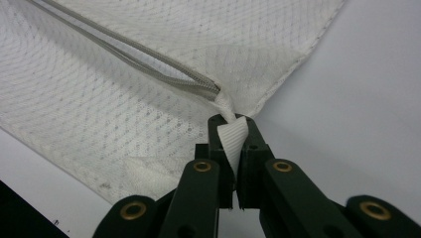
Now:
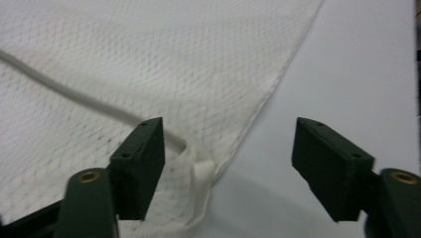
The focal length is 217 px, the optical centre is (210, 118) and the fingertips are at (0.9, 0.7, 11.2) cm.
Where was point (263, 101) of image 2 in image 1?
[297, 63]
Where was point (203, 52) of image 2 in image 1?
[230, 6]
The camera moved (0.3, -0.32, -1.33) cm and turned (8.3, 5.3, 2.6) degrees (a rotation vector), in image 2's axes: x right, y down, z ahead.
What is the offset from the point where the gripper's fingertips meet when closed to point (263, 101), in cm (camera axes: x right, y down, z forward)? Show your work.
Same point in image 1: (297, 63)
Lens distortion: small
Corrected for the turn = (297, 63) rotated by (-8.3, -5.3, -2.6) degrees = (271, 93)
Shift in x = 271 - 263 = 8 px, too small to triangulate
Depth by eye ~ 17.6 cm
Right of the camera = (x - centre x) * depth / focal length = (263 - 210) * 17.6 / 217 = 4.3 cm
Down from the camera = (y - centre y) * depth / focal length = (101 - 118) * 17.6 / 217 = -1.4 cm
From the fingertips = (right, down, depth) - fingertips = (4.3, -1.4, 17.6) - (0.9, 0.7, 11.2) = (3.4, -2.1, 6.4) cm
Between the fingers? no
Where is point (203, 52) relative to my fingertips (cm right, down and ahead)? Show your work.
Same point in image 1: (230, 6)
Lens distortion: small
Corrected for the turn = (230, 6) rotated by (-8.3, -5.3, -2.6) degrees = (205, 43)
Shift in y = 43 - 52 = -9 px, too small to triangulate
Depth by eye ~ 20.0 cm
Right of the camera = (x - centre x) * depth / focal length = (203 - 210) * 20.0 / 217 = -0.6 cm
Down from the camera = (y - centre y) * depth / focal length = (52 - 118) * 20.0 / 217 = -6.1 cm
From the fingertips = (right, down, depth) - fingertips = (-0.6, -6.1, 20.0) - (0.9, 0.7, 11.2) = (-1.5, -6.8, 8.8) cm
Between the fingers? no
